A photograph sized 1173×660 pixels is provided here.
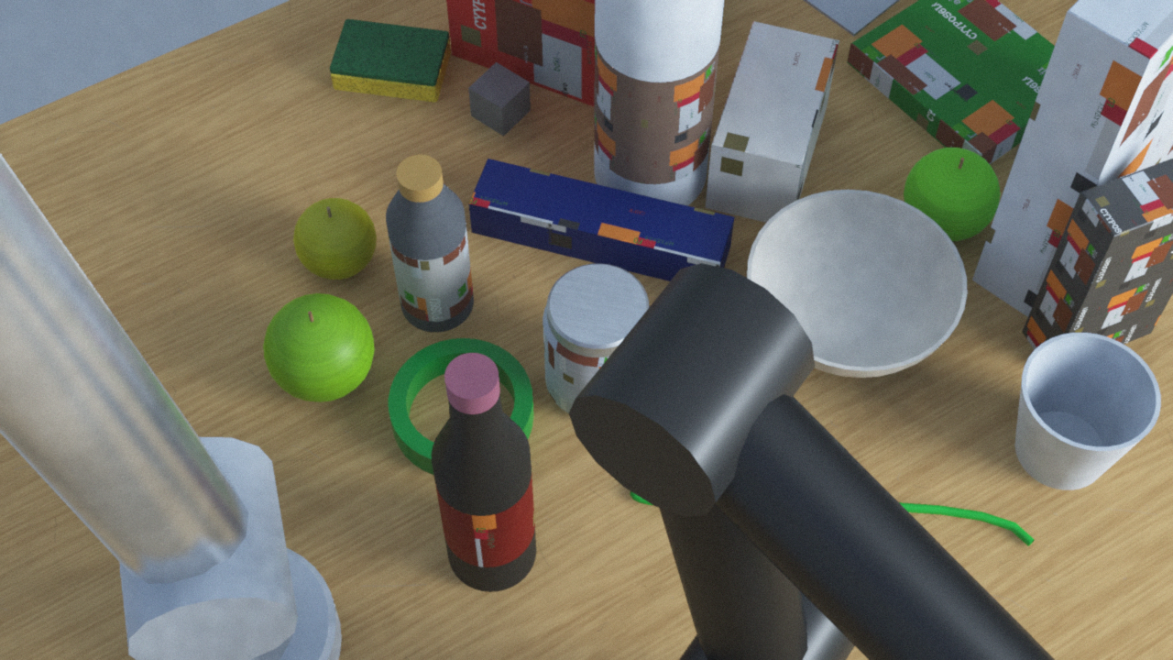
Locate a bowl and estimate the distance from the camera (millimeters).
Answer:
(862, 280), 1216 millimeters

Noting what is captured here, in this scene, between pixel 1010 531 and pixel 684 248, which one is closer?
pixel 1010 531

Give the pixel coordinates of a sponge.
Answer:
[390, 60]

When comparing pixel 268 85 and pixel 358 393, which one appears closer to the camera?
pixel 358 393

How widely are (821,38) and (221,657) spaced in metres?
0.642

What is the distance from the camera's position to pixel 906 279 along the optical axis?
3.960ft

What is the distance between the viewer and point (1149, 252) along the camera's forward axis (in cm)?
107.7

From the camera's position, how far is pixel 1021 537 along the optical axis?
3.619 feet

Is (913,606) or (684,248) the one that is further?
(684,248)

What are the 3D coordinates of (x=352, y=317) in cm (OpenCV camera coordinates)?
(-16.2, -0.9, 113.1)

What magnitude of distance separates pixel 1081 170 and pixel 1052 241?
0.079 m

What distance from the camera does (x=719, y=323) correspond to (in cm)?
67.1

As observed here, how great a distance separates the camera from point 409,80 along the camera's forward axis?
4.246ft

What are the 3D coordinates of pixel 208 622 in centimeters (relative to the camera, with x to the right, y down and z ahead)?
(-20.9, 16.2, 90.3)

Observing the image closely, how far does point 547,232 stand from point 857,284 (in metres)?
0.234

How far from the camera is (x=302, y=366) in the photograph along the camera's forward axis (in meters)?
1.113

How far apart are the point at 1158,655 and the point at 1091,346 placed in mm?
208

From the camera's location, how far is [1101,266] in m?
1.063

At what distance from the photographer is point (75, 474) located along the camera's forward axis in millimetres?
770
